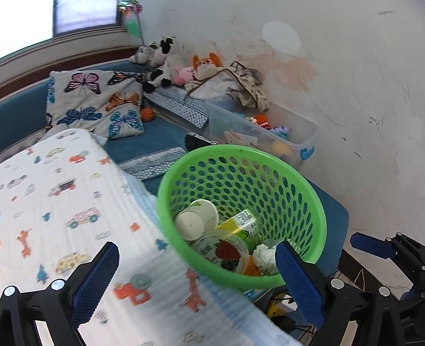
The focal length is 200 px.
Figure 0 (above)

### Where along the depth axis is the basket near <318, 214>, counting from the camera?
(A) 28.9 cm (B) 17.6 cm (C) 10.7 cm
A

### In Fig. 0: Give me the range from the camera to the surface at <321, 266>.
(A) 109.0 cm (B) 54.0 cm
B

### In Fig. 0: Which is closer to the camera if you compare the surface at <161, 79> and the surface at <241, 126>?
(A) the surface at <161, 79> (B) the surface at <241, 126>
B

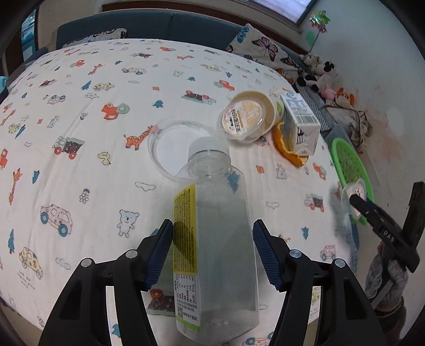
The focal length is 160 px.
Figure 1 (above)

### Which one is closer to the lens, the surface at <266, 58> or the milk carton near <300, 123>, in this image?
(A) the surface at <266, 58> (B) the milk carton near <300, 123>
B

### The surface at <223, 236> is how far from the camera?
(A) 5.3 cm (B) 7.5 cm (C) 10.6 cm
C

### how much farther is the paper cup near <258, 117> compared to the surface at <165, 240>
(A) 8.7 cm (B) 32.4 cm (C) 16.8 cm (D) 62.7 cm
A

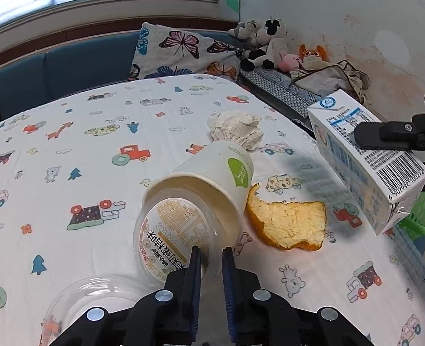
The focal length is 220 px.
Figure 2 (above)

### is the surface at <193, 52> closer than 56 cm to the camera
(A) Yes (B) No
B

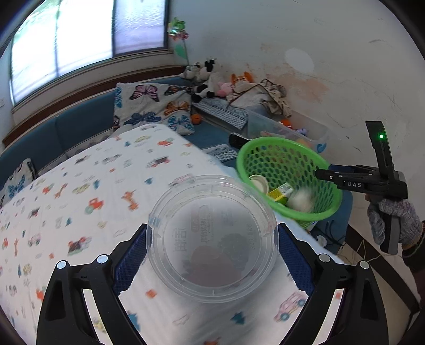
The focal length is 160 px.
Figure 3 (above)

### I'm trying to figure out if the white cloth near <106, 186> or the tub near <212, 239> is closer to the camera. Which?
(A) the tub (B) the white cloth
A

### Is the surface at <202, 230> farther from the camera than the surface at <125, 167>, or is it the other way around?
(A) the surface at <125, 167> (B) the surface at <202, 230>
A

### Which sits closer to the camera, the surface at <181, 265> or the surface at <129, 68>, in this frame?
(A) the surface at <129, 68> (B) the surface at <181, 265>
B

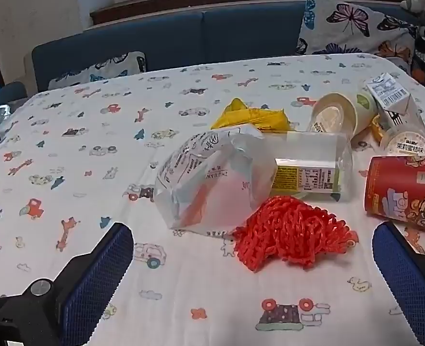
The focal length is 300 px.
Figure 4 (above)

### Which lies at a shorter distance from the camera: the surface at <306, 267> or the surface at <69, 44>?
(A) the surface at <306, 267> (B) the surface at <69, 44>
A

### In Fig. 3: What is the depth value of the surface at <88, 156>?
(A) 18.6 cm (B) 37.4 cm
B

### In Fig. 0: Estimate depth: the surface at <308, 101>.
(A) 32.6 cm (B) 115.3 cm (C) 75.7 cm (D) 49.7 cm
C

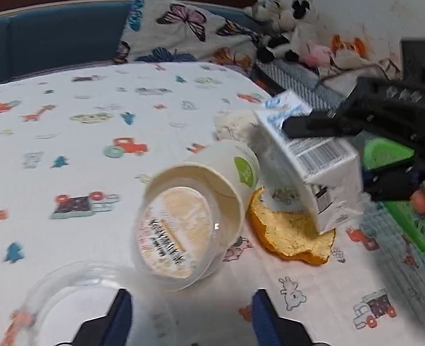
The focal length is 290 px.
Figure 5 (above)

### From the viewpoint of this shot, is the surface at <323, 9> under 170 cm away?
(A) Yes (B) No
A

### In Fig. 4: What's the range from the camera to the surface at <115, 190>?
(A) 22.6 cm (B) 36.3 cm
B

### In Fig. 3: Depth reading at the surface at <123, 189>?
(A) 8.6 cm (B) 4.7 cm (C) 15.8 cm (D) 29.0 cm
D

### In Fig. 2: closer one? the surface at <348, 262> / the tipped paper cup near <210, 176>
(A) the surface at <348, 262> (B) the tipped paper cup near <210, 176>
B

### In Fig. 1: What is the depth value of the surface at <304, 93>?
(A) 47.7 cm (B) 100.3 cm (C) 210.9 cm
B

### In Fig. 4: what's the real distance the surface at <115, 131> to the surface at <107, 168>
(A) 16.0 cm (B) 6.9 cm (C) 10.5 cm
C

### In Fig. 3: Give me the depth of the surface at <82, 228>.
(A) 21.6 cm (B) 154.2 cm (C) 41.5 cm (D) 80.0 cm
A

